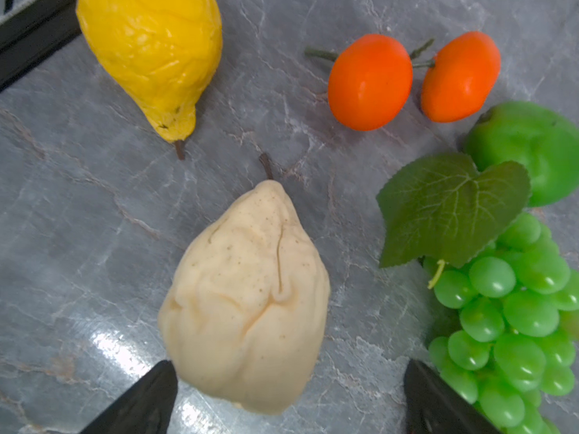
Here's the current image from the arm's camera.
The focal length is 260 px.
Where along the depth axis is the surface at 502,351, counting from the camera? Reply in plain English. The surface at 502,351 sits about 0.119 metres away.
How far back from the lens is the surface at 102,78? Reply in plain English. Its depth is about 0.133 metres.
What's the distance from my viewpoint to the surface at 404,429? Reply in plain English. Roughly 0.160 metres from the viewpoint.
